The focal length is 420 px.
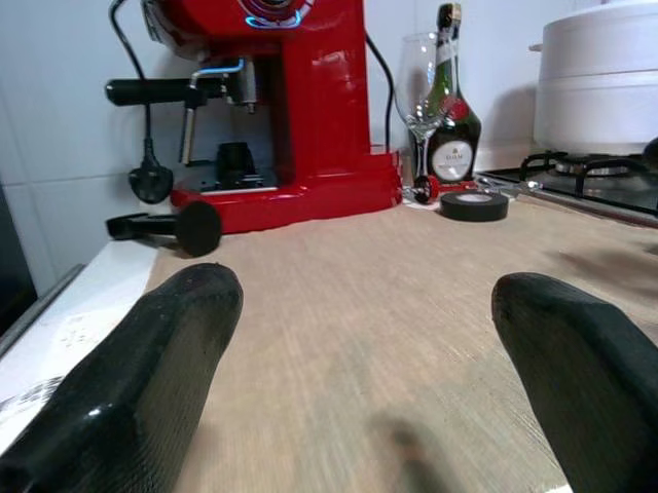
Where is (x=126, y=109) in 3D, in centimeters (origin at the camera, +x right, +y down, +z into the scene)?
(-27.3, -18.7, 55.1)

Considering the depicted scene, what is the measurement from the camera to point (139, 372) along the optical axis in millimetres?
60

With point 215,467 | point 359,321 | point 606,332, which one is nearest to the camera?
point 606,332

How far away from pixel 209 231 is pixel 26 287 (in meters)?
0.309

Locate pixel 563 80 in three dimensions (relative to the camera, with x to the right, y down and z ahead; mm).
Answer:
(294, -216, 527)

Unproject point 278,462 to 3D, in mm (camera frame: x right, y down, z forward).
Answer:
(-19, 74, 147)

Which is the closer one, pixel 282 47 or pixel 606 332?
pixel 606 332

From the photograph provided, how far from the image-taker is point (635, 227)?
37.3 cm

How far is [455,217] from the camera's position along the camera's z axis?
0.436 meters

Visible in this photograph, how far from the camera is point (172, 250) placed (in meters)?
0.391

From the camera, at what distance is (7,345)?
9.60 inches

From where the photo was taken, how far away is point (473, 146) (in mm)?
578

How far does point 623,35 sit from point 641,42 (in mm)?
20

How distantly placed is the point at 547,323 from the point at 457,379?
0.115m

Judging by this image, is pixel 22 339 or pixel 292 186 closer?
pixel 22 339

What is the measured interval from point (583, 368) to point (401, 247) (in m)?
0.290

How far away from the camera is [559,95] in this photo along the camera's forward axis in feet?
1.757

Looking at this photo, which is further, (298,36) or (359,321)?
(298,36)

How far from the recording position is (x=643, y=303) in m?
0.242

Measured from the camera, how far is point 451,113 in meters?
0.558

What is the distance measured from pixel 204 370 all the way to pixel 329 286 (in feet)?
0.672

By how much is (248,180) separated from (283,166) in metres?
0.051

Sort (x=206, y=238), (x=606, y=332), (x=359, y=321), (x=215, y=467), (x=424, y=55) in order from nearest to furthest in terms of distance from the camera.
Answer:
(x=606, y=332) < (x=215, y=467) < (x=359, y=321) < (x=206, y=238) < (x=424, y=55)
